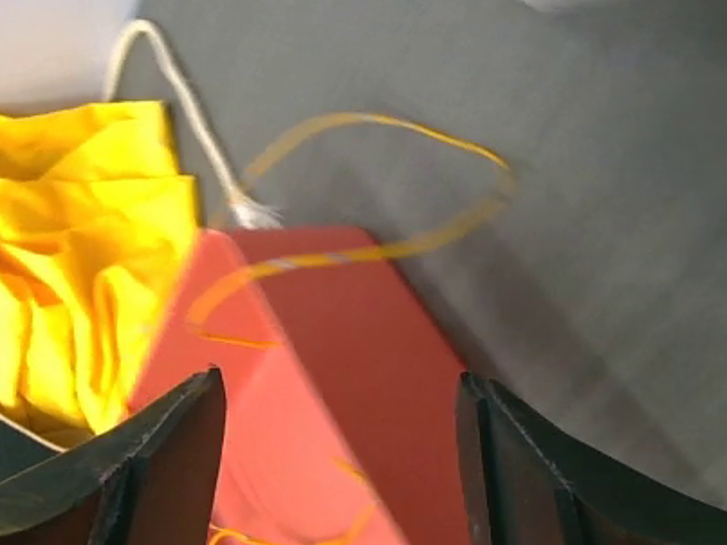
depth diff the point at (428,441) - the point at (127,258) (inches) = -5.7
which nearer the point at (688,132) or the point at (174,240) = point at (688,132)
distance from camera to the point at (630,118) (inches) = 6.9
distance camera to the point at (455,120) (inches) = 8.5
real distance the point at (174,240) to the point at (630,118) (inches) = 8.6
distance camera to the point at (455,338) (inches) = 8.7
